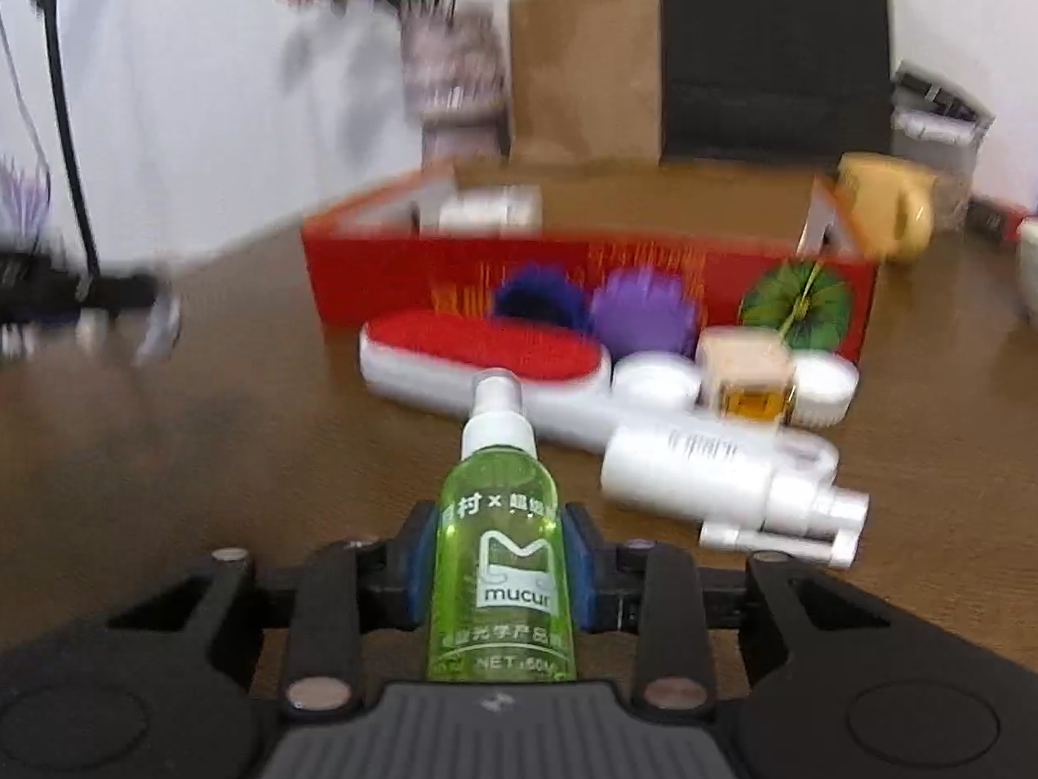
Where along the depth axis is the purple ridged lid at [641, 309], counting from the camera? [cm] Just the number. 27.8
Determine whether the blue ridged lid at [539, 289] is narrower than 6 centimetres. yep
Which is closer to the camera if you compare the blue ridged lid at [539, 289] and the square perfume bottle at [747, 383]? square perfume bottle
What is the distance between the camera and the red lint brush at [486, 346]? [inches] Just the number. 11.2
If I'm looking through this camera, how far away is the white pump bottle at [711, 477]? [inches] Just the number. 7.7
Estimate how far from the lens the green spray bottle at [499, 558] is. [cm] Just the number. 11.6
